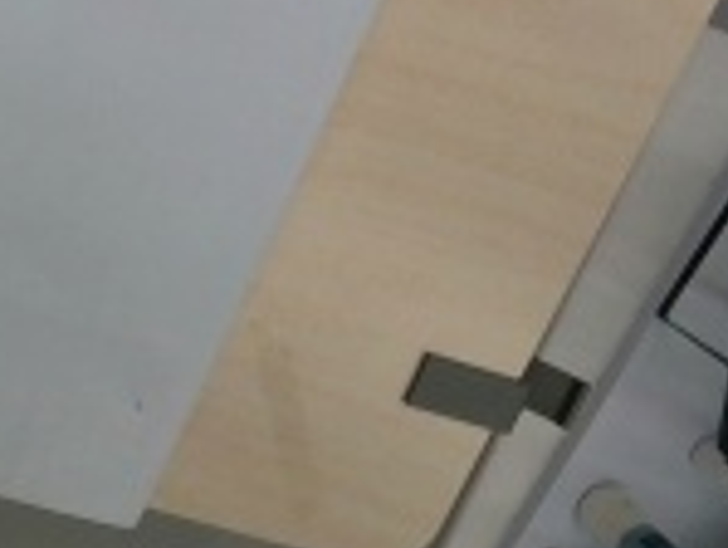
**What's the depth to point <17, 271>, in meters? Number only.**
0.364

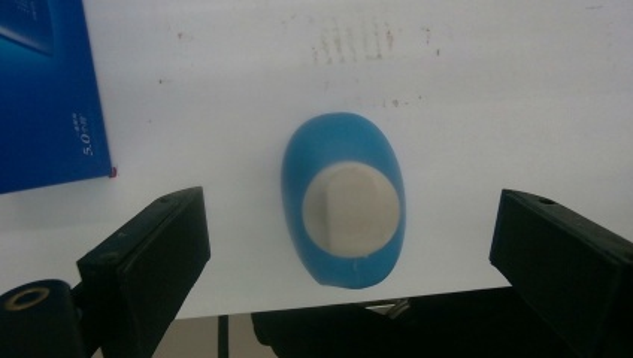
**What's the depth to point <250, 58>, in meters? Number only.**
0.270

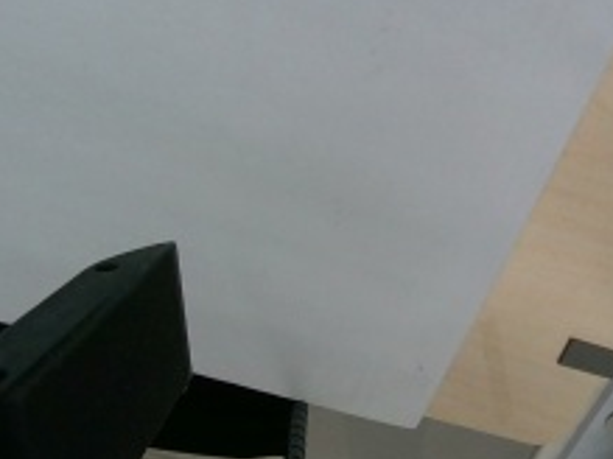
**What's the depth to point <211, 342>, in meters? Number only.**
0.420

